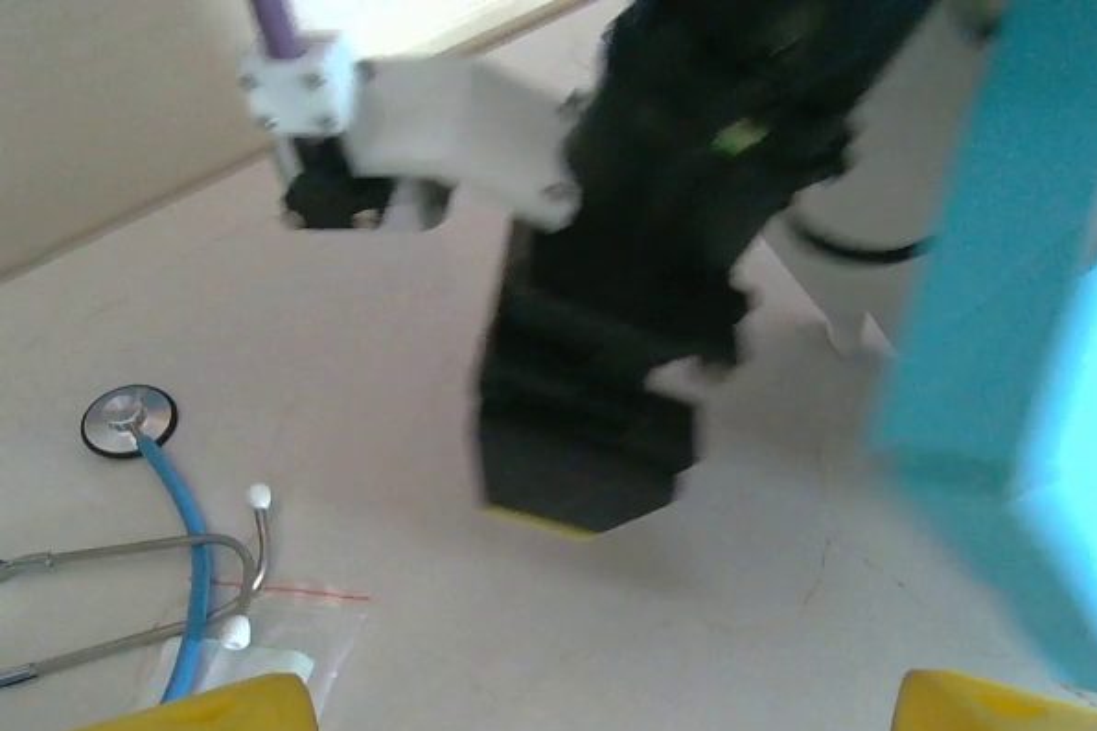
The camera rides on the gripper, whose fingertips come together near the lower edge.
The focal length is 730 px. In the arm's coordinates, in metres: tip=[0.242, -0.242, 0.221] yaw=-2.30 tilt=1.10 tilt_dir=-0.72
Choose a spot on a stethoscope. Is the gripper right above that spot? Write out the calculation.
Stethoscope: pixel (129, 422)
Where the gripper would land: below the image
Offset right in the image: about -0.251 m
Offset up in the image: about 0.207 m
Image right, in the arm's axes = (cos(yaw), sin(yaw)) = (cos(-2.30), sin(-2.30)) = (-0.666, -0.746)
Image up, in the arm's axes = (-sin(yaw), cos(yaw)) = (0.746, -0.666)
Move = offset right * image right + offset up * image up = -0.251 * (-0.666, -0.746) + 0.207 * (0.746, -0.666) = (0.322, 0.049) m
Target = tip + move = (0.242, -0.242) + (0.322, 0.049) = (0.564, -0.193) m
Distance to move = sqrt(0.322^2 + 0.049^2) = 0.326 m
Lined up (within 0.02 m)? 0.326 >= 0.02, so no
